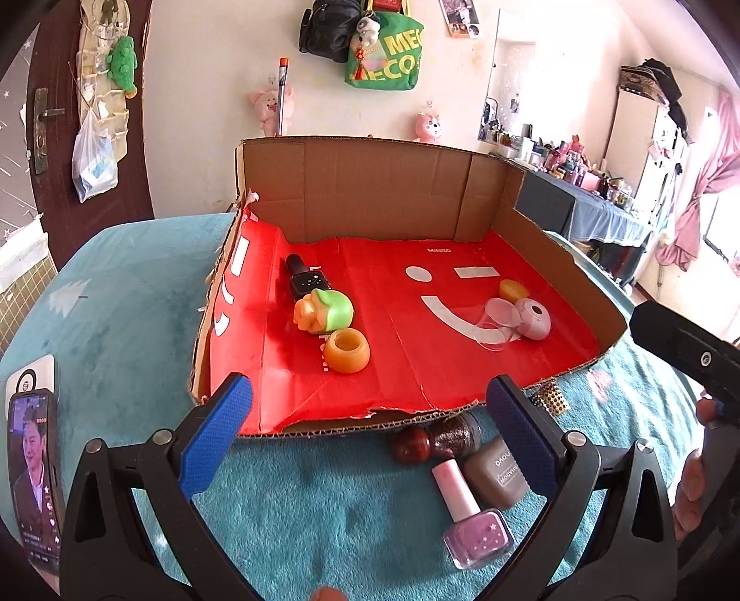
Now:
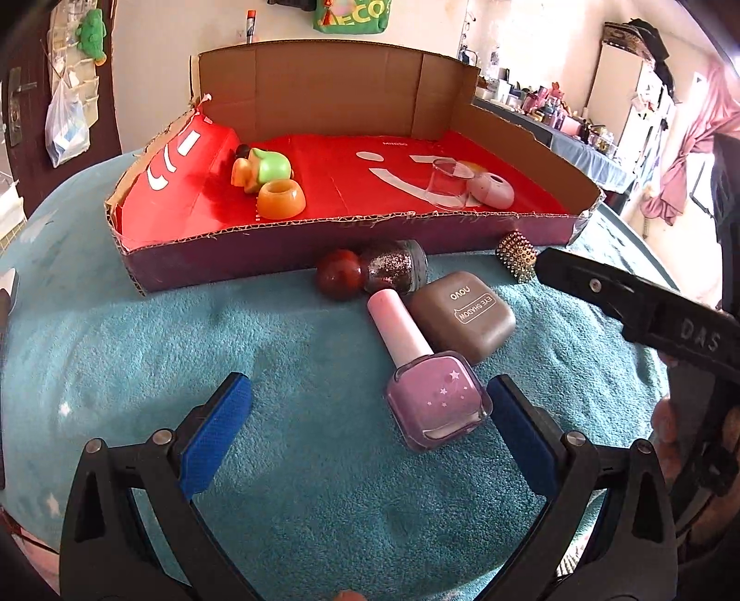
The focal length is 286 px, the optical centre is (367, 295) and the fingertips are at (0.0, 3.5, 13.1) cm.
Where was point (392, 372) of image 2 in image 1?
[448, 520]
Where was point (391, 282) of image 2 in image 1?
[452, 453]
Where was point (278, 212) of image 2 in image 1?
[347, 368]
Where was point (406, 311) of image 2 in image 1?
[463, 480]
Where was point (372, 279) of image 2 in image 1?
[437, 450]
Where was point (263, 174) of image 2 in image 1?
[330, 324]
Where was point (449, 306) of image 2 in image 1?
[494, 473]
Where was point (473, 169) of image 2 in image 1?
[515, 293]
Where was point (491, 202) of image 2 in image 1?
[531, 335]
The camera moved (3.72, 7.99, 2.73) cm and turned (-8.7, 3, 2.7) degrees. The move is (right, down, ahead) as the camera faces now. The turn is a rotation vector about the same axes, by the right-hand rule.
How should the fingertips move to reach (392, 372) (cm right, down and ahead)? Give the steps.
Same point in image 1: (448, 520)
Lens distortion: too large to triangulate
Depth ~ 12.5 cm
Right of the camera = (x - centre x) * depth / focal length = (392 - 367) * 12.5 / 286 = 1.1 cm
Down from the camera = (y - centre y) * depth / focal length = (372 - 295) * 12.5 / 286 = 3.4 cm
From the fingertips = (right, down, depth) - fingertips = (1.1, 3.4, 12.5) - (0.0, 3.5, 13.1) = (1.1, -0.1, -0.6) cm
Between the fingers? yes
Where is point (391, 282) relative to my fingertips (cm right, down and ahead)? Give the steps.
Same point in image 1: (452, 453)
Lens distortion: too large to triangulate
Depth ~ 14.6 cm
Right of the camera = (x - centre x) * depth / focal length = (391 - 367) * 14.6 / 286 = 1.2 cm
Down from the camera = (y - centre y) * depth / focal length = (282 - 295) * 14.6 / 286 = -0.7 cm
From the fingertips = (right, down, depth) - fingertips = (1.2, -0.7, 14.6) - (0.0, 3.5, 13.1) = (1.2, -4.2, 1.5) cm
Between the fingers? no
